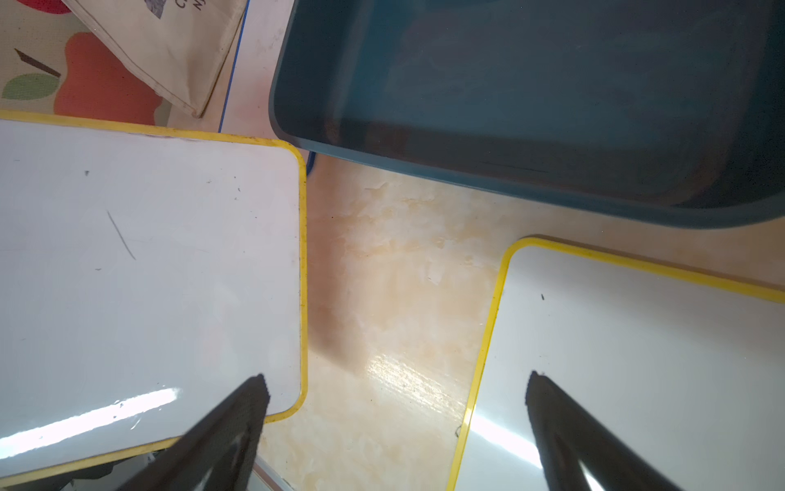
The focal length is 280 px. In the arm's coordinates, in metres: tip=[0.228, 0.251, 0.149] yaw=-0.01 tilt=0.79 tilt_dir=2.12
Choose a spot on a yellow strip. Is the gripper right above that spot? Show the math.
Yellow strip: pixel (693, 277)
Where the gripper would land: (475, 342)
Gap right in the picture ≈ 0.130 m
Gap up in the picture ≈ 0.043 m
Picture right, in the arm's axes = (cos(yaw), sin(yaw)) = (cos(-0.01), sin(-0.01)) = (1.000, -0.010)
Picture up, in the arm's axes = (-sin(yaw), cos(yaw)) = (0.010, 1.000)
Move = gap right × picture right + gap up × picture up = 0.130 × (1.000, -0.010) + 0.043 × (0.010, 1.000) = (0.130, 0.042) m
Target = tip + move = (0.228, 0.251) + (0.130, 0.042) = (0.358, 0.293) m
Distance to move = √(0.130² + 0.042²) = 0.137 m
Lined up (within 0.02 m)? 0.137 ≥ 0.02, so no
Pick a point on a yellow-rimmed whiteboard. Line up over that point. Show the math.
Yellow-rimmed whiteboard: pixel (153, 222)
Where the gripper would land: (475, 342)
Gap right in the picture ≈ -0.168 m
Gap up in the picture ≈ 0.074 m
Picture right, in the arm's axes = (cos(yaw), sin(yaw)) = (cos(-0.01), sin(-0.01)) = (1.000, -0.010)
Picture up, in the arm's axes = (-sin(yaw), cos(yaw)) = (0.010, 1.000)
Move = gap right × picture right + gap up × picture up = -0.168 × (1.000, -0.010) + 0.074 × (0.010, 1.000) = (-0.167, 0.076) m
Target = tip + move = (0.228, 0.251) + (-0.167, 0.076) = (0.061, 0.327) m
Distance to move = √((-0.167)² + 0.076²) = 0.183 m
Lined up before the move (within 0.02 m)? 0.183 ≥ 0.02, so no
